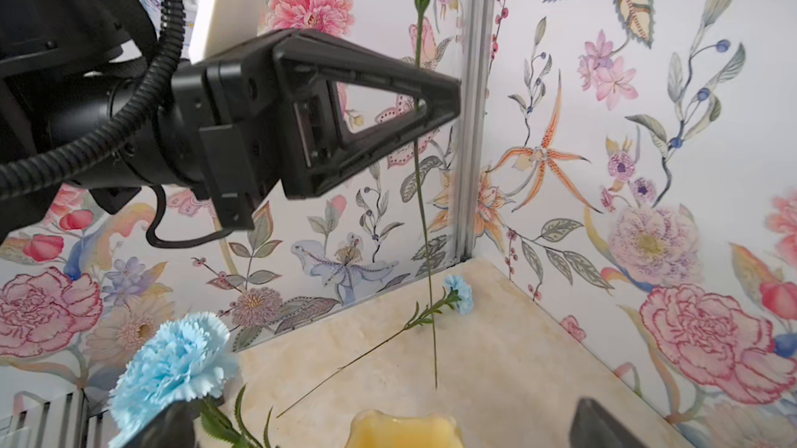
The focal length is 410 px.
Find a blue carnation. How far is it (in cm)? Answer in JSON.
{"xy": [181, 368], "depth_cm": 22.0}
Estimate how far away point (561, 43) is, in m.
0.585
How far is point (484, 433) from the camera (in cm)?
56.8
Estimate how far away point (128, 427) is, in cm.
21.6
